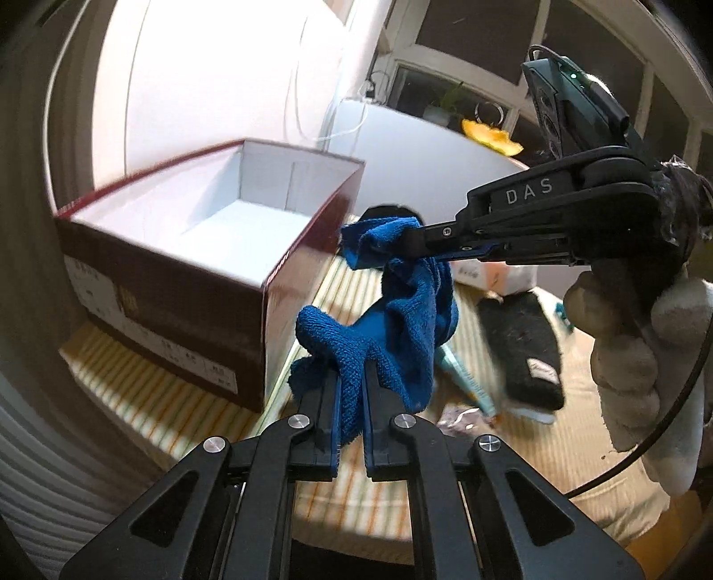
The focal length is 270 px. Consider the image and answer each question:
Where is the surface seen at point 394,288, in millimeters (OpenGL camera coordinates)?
(25, 5, -157)

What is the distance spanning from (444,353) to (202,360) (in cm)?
17.8

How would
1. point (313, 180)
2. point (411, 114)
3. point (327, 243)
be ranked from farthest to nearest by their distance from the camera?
point (411, 114) → point (313, 180) → point (327, 243)

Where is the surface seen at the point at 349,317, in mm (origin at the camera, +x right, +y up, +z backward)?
(-2, -19, -250)

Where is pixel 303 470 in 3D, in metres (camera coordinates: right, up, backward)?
(-0.013, -0.046, -0.061)

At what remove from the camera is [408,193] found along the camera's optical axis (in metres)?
0.73

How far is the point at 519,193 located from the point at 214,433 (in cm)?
19.6

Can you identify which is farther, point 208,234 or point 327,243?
point 208,234

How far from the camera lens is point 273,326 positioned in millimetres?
124

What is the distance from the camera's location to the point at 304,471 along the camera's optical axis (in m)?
0.06

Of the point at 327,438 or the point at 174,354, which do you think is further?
the point at 174,354

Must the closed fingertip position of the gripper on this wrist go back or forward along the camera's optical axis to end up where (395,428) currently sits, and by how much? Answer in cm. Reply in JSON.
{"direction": "back", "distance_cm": 6.2}

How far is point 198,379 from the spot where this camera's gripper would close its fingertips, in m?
0.10

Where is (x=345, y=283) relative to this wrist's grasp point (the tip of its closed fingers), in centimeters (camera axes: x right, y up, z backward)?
(-0.7, 4.9, -15.9)

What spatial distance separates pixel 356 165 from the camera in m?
0.34

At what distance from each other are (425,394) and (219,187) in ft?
1.17

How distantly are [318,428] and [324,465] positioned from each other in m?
0.01

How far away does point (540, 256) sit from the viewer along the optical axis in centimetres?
14.0

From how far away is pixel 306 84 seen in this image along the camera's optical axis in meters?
0.42

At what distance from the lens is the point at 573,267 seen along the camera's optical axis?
2.338 ft

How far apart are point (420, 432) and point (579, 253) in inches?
4.39

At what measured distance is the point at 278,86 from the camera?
0.34m

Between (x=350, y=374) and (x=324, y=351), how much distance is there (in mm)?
14

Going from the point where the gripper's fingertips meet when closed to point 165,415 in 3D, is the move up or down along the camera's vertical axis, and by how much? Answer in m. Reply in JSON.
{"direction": "down", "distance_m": 0.041}

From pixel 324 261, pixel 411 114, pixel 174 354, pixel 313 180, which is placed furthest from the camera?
pixel 411 114

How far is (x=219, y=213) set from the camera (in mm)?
346

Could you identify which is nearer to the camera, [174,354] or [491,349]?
[174,354]
